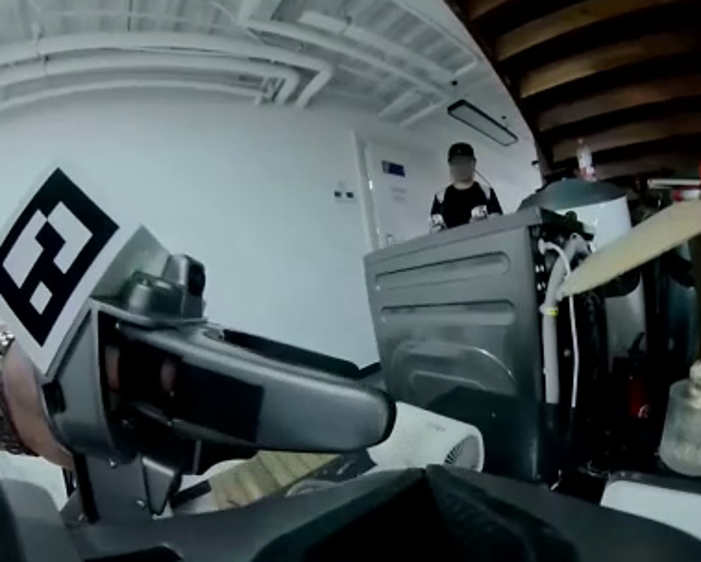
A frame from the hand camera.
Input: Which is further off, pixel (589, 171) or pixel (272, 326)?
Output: Pixel (272, 326)
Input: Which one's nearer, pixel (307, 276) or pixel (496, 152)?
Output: Pixel (307, 276)
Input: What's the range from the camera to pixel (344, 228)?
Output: 2.35 meters
